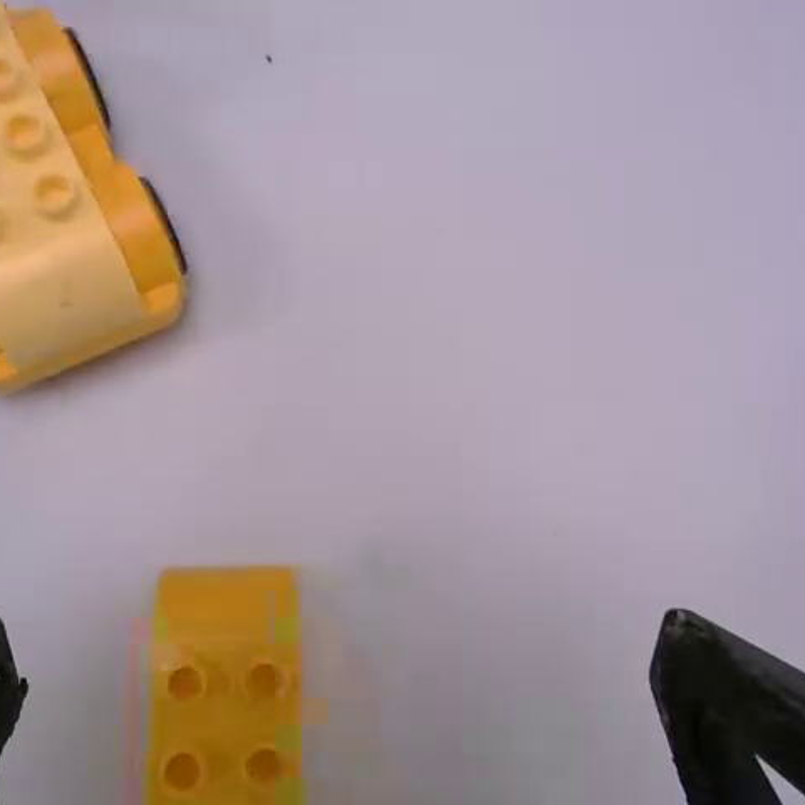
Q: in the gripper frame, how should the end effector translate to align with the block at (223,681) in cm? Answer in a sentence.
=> To face the block at (223,681) head-on, the hand should translate 2.2cm left and 3.3cm down.
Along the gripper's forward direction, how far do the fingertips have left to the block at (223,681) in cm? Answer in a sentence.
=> The along-axis distance from the fingertips to the block at (223,681) works out to 2.4cm.
